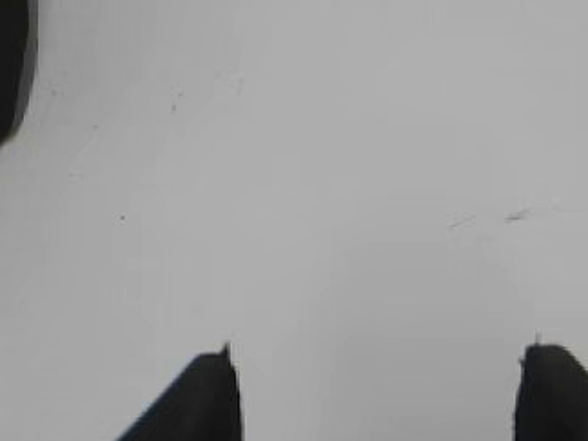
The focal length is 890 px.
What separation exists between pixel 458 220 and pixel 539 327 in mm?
61

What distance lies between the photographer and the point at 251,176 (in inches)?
16.22

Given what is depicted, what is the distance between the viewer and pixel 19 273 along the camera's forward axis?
15.33 inches

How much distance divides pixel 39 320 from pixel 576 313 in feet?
0.737

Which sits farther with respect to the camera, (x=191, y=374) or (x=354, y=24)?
(x=354, y=24)

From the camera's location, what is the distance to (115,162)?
1.370 feet

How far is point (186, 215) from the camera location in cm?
40.2

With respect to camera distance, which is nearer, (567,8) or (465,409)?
(465,409)

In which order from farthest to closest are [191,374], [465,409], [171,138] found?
[171,138] > [465,409] > [191,374]

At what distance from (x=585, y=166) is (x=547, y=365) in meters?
0.323

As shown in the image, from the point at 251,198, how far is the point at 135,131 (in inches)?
2.59

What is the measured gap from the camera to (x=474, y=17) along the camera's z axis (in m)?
0.459

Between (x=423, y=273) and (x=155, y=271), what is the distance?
11.5cm

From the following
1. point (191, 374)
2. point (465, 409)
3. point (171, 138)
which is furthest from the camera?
point (171, 138)

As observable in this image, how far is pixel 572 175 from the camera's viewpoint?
409 millimetres

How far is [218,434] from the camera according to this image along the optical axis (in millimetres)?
103

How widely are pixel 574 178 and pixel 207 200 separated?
17.0 cm

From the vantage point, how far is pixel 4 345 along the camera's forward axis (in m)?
0.373

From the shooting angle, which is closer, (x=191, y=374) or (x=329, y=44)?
(x=191, y=374)

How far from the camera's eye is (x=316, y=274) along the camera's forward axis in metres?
0.385

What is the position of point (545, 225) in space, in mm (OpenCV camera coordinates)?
(114, 2, 395)

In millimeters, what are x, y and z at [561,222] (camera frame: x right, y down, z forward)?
(122, 1, 396)

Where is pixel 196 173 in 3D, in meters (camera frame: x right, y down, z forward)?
(-0.044, -0.021, 0.414)
